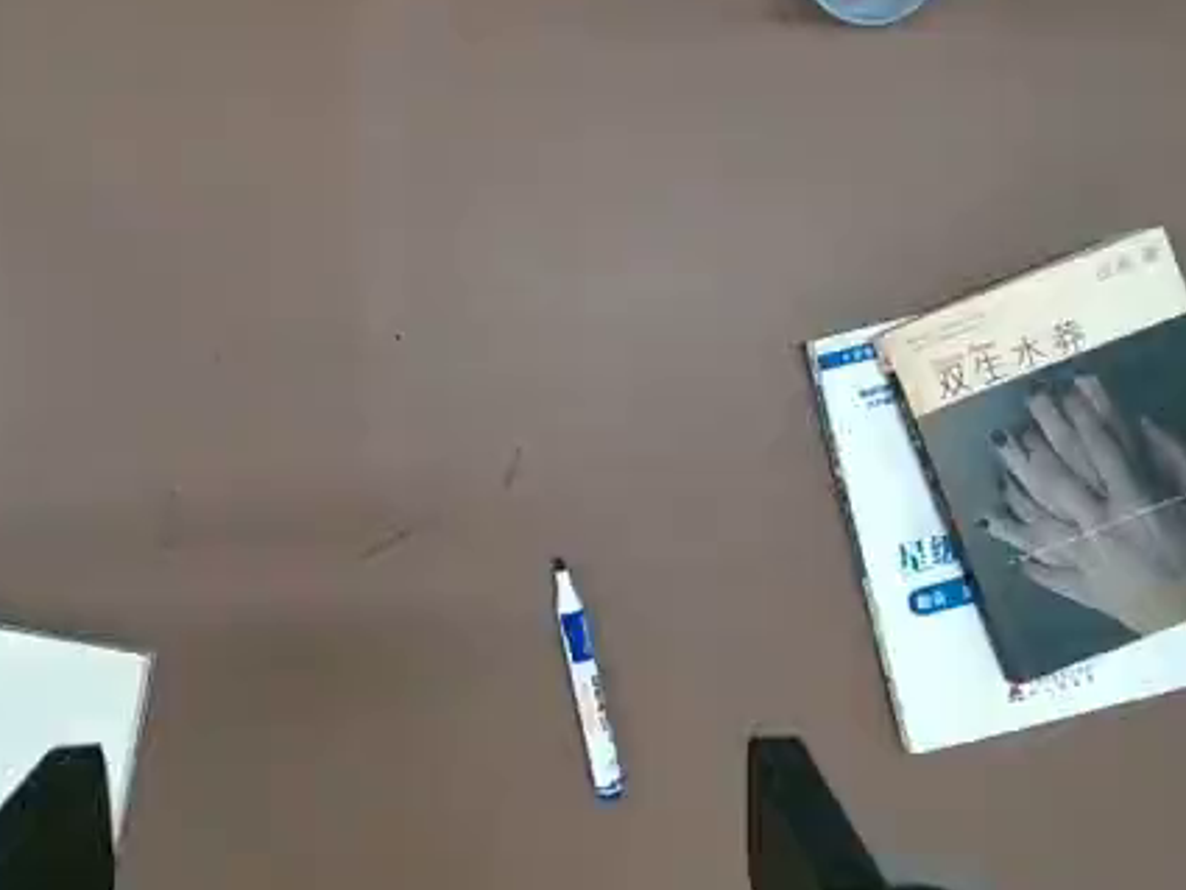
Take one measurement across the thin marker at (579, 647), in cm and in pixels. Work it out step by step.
True size ≈ 13.6 cm
Edge pixels: (560, 558), (611, 798)
Apparent size = √((611 − 560)² + (798 − 558)²) = 245 px
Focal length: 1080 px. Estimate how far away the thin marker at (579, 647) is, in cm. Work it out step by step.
Depth = focal length × true size ÷ apparent size = 1080 × 13.6 ÷ 245 = 60.0 cm
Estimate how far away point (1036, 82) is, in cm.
61.9
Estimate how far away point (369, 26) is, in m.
0.618
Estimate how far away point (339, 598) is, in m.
0.610
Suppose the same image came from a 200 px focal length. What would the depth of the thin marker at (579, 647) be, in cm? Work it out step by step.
Depth = focal length × true size ÷ apparent size = 200 × 13.6 ÷ 245 = 11.1 cm
